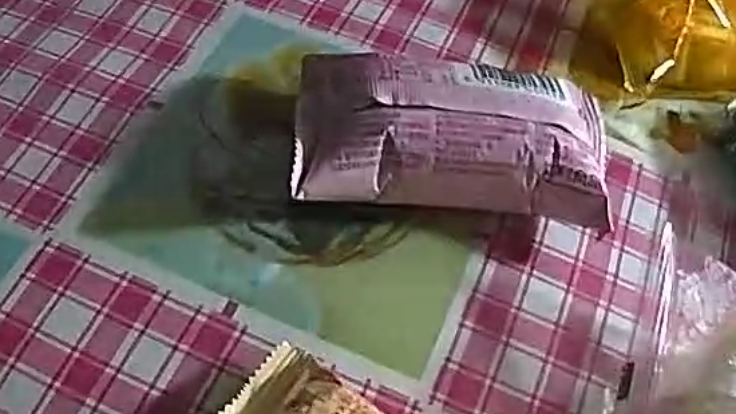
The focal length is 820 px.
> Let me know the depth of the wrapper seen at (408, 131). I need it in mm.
233 millimeters
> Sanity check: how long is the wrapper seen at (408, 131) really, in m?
0.097 meters
